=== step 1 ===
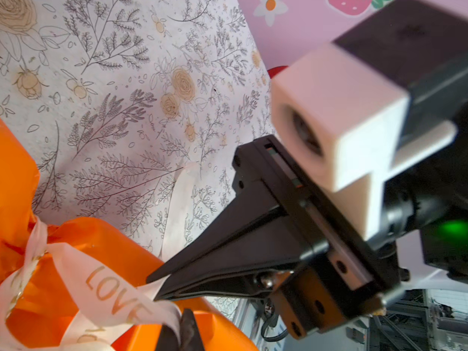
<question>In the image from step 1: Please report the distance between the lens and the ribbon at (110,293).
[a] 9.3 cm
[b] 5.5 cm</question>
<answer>[a] 9.3 cm</answer>
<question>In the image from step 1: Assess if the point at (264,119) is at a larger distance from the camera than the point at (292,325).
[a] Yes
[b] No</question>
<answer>[a] Yes</answer>
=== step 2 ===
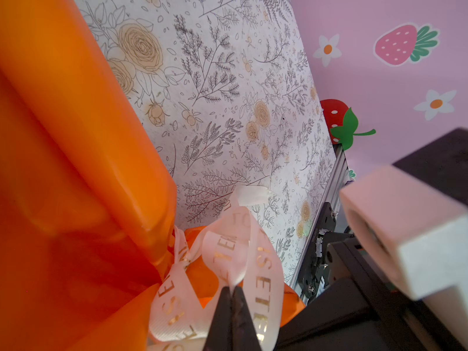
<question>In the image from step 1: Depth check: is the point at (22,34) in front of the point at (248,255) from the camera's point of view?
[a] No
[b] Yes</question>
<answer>[a] No</answer>
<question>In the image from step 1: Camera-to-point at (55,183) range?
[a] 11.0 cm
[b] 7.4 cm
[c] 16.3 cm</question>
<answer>[c] 16.3 cm</answer>
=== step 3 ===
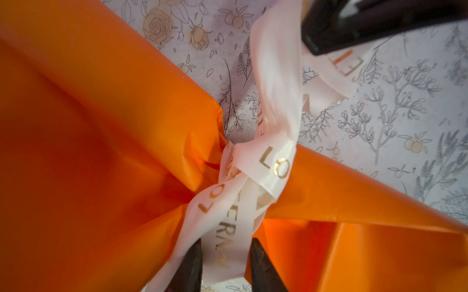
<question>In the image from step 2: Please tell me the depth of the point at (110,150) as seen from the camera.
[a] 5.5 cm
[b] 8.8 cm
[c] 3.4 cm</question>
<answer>[b] 8.8 cm</answer>
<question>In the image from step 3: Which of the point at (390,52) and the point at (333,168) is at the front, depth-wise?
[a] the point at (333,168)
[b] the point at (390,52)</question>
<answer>[a] the point at (333,168)</answer>
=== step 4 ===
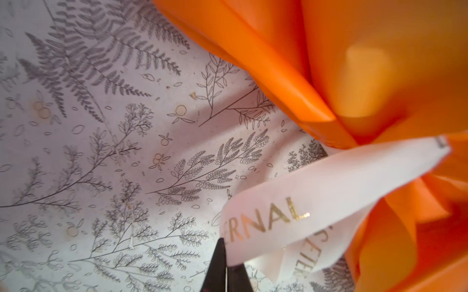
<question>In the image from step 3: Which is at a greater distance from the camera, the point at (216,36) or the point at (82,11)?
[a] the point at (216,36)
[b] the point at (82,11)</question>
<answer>[a] the point at (216,36)</answer>
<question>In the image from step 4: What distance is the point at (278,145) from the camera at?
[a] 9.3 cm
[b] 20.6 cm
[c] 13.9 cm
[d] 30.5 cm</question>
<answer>[c] 13.9 cm</answer>
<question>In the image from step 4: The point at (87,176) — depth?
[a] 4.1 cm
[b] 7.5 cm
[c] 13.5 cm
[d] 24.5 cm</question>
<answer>[c] 13.5 cm</answer>
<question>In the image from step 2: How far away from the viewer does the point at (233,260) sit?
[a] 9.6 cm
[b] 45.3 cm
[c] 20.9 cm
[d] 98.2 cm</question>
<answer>[a] 9.6 cm</answer>
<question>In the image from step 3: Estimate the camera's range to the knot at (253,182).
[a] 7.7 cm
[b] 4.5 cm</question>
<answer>[a] 7.7 cm</answer>
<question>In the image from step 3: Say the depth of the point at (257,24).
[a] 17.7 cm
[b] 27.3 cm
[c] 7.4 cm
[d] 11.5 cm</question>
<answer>[c] 7.4 cm</answer>
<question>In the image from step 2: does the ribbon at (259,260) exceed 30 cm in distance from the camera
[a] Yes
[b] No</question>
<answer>[b] No</answer>
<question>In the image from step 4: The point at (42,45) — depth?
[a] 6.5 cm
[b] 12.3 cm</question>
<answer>[b] 12.3 cm</answer>
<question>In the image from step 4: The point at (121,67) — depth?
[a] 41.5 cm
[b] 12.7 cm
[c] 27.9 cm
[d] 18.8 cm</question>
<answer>[b] 12.7 cm</answer>
